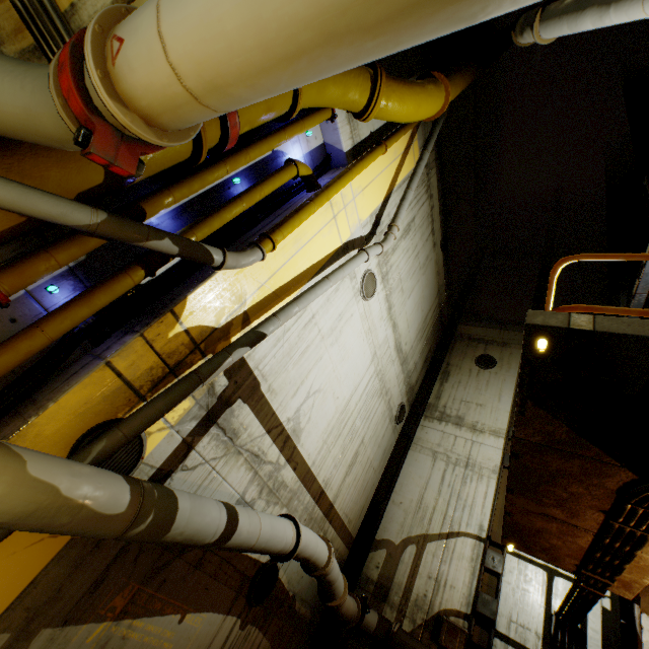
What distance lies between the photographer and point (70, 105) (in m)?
1.85

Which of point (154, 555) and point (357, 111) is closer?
point (154, 555)

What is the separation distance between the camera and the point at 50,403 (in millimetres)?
3248

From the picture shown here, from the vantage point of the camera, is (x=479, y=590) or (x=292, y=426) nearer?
(x=292, y=426)

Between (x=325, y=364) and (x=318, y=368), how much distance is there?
237 millimetres

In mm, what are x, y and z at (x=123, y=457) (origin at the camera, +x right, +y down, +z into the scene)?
(-2384, 1580, 3844)

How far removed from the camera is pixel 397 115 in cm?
669

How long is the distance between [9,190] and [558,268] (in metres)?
5.64

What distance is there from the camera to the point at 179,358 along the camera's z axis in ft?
14.3

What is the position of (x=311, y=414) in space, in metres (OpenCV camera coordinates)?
(-0.28, 1.98, 7.15)

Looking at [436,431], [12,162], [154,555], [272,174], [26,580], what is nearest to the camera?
[12,162]

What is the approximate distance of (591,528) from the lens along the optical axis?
4824 millimetres

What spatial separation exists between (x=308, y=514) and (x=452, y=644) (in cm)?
464

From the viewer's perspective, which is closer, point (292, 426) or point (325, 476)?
point (292, 426)

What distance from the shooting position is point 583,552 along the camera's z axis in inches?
211

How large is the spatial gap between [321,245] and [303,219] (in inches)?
49.2

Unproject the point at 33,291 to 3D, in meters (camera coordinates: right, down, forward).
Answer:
(-3.02, -0.34, 3.38)

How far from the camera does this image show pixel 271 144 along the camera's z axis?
5.26 meters

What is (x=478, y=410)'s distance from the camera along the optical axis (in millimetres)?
12266

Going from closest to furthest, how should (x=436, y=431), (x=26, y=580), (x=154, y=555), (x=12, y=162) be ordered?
(x=12, y=162) → (x=26, y=580) → (x=154, y=555) → (x=436, y=431)

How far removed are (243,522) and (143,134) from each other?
4.18m

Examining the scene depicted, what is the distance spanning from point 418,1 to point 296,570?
929 cm

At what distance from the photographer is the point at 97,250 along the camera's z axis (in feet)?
12.5
